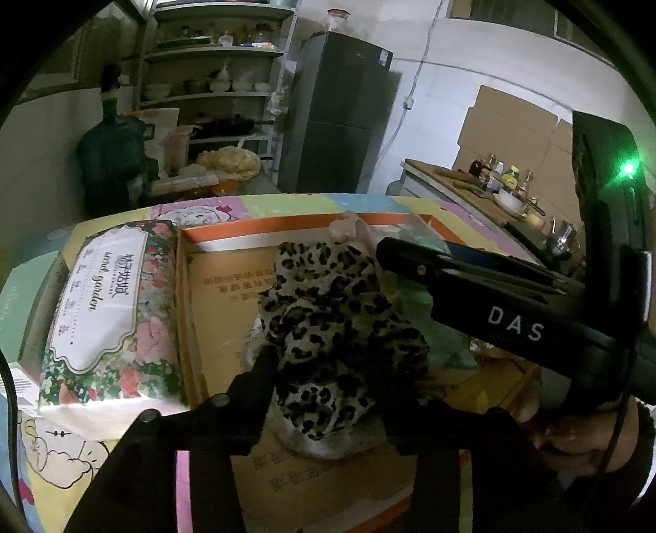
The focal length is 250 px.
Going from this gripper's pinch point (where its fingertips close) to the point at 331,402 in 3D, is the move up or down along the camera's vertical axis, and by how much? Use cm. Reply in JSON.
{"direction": "down", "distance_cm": 1.8}

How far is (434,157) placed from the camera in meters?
1.480

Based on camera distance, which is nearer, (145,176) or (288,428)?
(288,428)

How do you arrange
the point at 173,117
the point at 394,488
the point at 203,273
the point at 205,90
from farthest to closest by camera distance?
the point at 205,90 → the point at 173,117 → the point at 203,273 → the point at 394,488

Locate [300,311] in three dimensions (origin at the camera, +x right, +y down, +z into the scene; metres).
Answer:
(-0.012, 0.012, 0.118)

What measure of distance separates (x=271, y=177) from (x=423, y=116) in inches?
54.48

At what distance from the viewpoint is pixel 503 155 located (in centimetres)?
101.7

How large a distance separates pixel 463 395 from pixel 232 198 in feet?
1.115

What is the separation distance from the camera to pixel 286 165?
6.153 ft

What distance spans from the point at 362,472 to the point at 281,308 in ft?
0.331

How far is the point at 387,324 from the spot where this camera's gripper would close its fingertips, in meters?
0.036

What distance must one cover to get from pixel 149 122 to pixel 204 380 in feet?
3.895

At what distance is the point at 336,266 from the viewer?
0.450 ft

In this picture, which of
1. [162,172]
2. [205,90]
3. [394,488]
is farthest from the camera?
[205,90]

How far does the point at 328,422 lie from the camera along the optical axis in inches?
4.09

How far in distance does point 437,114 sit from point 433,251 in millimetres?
1839

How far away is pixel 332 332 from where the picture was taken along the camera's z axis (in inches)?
4.40

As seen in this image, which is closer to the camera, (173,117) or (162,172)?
(173,117)

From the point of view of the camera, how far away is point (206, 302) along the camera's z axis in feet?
0.564

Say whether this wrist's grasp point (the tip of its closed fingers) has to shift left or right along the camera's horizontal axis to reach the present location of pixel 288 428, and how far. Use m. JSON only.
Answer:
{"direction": "left", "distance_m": 0.018}

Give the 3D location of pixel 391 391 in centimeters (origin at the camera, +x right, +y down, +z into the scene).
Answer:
(2.4, 3.8, 8.4)

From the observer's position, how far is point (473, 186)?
102.4 cm

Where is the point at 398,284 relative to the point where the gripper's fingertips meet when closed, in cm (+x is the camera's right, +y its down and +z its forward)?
(4.4, -3.6, 1.5)

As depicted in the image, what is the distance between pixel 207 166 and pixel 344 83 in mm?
1139

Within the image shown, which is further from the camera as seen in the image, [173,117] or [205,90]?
[205,90]

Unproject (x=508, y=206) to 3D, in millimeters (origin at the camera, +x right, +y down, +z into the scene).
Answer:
(807, -352, 853)

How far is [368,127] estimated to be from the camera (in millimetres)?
1710
